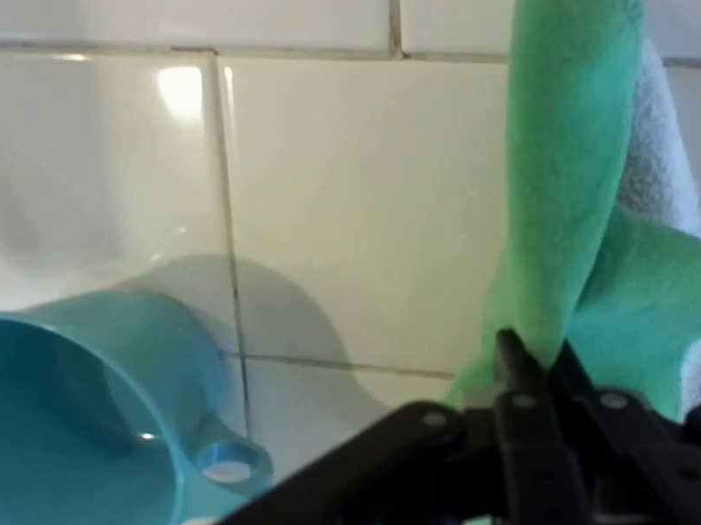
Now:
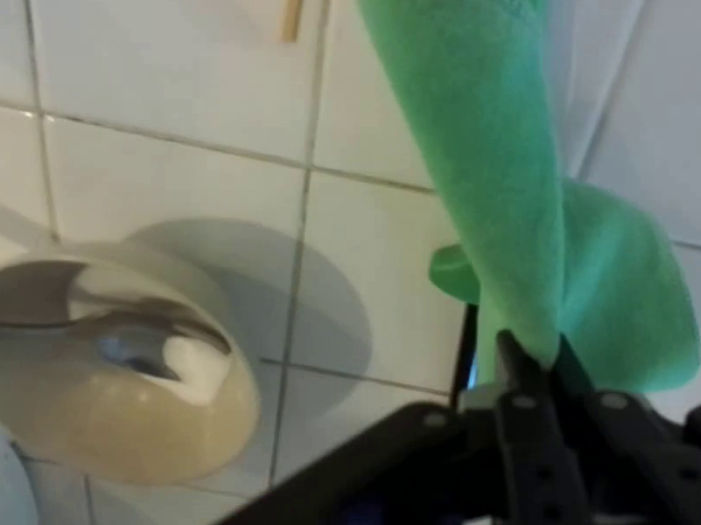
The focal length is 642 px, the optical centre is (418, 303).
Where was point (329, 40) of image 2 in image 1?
hidden
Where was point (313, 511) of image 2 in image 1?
on the gripper
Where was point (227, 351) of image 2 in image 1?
out of view
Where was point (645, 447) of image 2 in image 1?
on the gripper
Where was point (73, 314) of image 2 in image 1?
out of view
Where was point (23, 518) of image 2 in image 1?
out of view
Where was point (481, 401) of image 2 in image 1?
on the gripper
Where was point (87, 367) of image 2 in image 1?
out of view
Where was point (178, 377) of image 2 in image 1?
out of view
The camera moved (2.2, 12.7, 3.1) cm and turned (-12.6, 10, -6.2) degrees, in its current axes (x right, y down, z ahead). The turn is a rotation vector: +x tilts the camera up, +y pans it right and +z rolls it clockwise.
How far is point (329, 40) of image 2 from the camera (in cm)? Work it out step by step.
In image 1: hidden, so can't triangulate
Depth ≈ 24.2 cm
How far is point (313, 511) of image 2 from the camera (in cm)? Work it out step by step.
In image 1: it moves with the camera, so can't triangulate
Depth ≈ 9.5 cm
